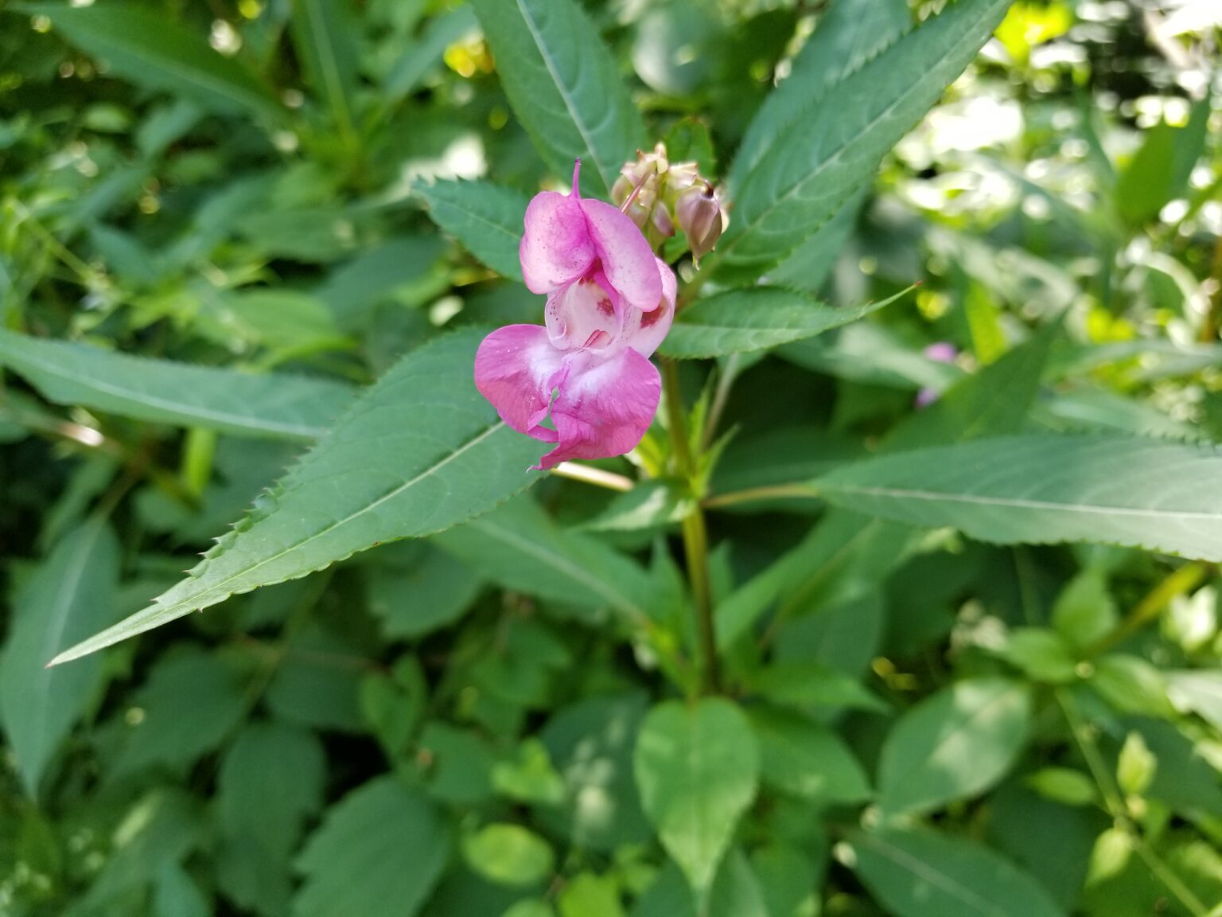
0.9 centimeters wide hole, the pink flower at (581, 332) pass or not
no
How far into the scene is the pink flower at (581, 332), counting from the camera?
12.7 centimeters
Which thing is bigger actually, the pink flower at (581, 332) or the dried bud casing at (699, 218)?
the pink flower
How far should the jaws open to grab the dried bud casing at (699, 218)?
0.6 centimeters
